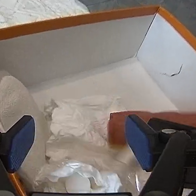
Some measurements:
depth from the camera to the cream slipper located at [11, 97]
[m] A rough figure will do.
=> 0.21
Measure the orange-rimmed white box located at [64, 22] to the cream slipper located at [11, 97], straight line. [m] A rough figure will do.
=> 0.12
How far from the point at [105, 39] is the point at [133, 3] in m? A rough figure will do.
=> 1.20
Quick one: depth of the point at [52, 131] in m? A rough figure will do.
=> 0.29
